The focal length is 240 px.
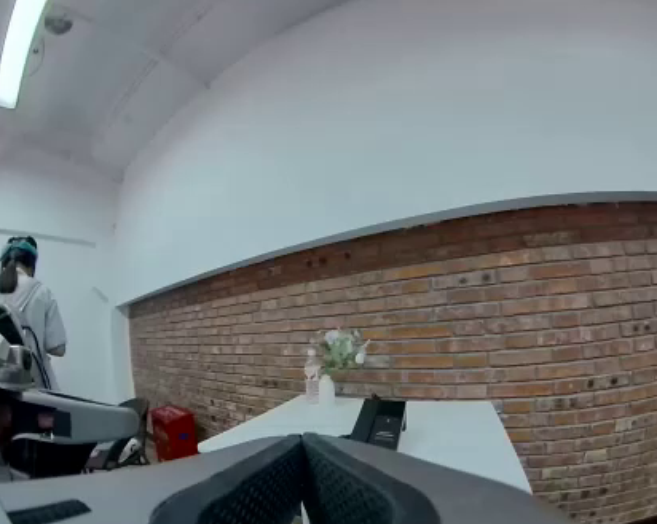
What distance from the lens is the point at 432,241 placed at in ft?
3.14

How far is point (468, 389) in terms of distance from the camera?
30.09 inches

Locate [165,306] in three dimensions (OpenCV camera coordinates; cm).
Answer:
(-138.4, 33.0, 174.9)

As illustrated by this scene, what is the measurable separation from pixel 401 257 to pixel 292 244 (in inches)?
18.30

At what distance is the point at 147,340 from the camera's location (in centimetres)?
184.4

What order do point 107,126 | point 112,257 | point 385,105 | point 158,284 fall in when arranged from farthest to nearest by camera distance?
1. point 112,257
2. point 107,126
3. point 158,284
4. point 385,105

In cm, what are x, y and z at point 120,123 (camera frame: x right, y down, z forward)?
(-207.6, -159.0, 191.7)

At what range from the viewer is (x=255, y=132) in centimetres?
134.8

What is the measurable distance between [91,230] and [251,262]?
2.54 m

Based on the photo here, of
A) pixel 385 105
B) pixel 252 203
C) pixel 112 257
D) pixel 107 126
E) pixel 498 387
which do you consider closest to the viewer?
pixel 498 387

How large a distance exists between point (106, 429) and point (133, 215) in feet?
9.05

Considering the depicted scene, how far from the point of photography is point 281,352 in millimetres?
1150

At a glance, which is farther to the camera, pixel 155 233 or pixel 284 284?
pixel 155 233

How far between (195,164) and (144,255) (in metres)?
0.91

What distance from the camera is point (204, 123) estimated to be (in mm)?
1673

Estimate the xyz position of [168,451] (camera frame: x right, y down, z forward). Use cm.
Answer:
(-108.1, 124.2, 108.3)

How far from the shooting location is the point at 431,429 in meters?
0.58

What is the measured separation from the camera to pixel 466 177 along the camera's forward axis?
0.81 metres

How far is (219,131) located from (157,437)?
2248 millimetres

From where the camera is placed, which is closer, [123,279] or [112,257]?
[123,279]

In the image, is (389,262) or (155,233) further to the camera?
(155,233)

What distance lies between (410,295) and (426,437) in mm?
536

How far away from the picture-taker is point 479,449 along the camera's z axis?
0.42 meters
